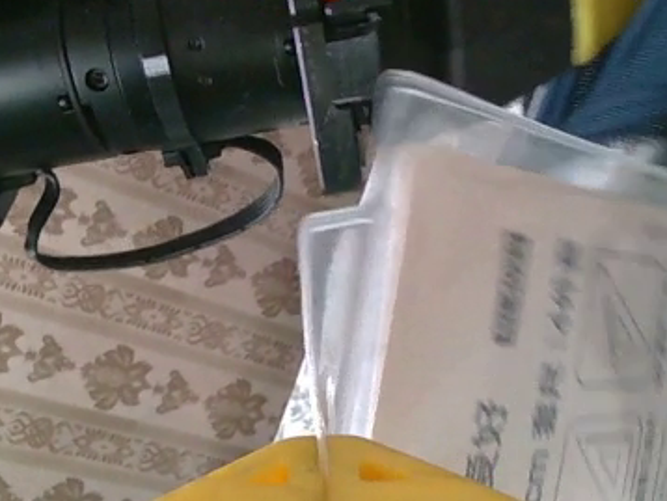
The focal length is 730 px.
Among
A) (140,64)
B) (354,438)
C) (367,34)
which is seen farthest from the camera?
(140,64)

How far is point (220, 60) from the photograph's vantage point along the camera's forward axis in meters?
0.17

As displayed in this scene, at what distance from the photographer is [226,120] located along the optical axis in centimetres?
18.8

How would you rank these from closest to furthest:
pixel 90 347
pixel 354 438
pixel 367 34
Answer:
1. pixel 354 438
2. pixel 367 34
3. pixel 90 347

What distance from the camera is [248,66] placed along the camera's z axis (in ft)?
0.58

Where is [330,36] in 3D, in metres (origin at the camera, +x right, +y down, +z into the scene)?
(-0.001, -0.046, 0.154)

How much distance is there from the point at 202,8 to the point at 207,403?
0.67 m

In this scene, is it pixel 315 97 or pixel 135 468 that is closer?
pixel 315 97

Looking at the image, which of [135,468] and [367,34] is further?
[135,468]

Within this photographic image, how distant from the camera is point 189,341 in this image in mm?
774

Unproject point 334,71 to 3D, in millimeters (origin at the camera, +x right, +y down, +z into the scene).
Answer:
(0, -39, 155)

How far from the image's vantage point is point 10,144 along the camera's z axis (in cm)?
18.5

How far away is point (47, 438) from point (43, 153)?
611 mm

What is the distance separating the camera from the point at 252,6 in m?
0.17

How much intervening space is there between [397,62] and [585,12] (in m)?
0.05

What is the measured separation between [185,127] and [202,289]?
59.8 centimetres

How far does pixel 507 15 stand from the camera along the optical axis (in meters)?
0.18

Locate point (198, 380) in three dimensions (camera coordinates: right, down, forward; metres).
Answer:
(-0.144, 0.138, 0.784)

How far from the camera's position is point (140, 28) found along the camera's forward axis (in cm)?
17.1

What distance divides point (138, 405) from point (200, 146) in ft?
2.02

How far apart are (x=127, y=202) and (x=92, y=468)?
27.3 cm

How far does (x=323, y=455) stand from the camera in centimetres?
8.5
